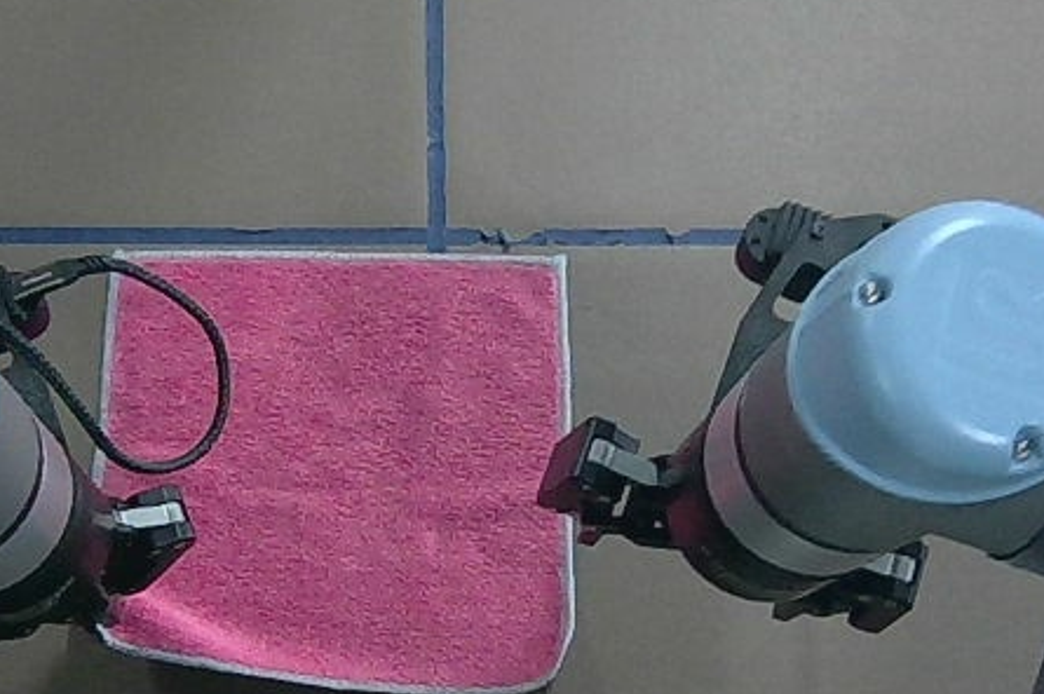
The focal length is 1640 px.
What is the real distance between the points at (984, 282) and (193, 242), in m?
0.558
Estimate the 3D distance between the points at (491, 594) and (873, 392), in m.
0.429
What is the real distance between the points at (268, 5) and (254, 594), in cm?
35.1
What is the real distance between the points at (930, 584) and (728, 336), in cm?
16.6
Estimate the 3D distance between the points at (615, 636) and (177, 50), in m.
0.417
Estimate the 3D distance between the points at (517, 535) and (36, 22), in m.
0.410
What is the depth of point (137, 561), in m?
0.725
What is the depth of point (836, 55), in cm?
94.1
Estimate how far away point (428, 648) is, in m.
0.814
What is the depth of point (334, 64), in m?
0.934
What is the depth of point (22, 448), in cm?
55.1
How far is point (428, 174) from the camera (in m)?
0.908
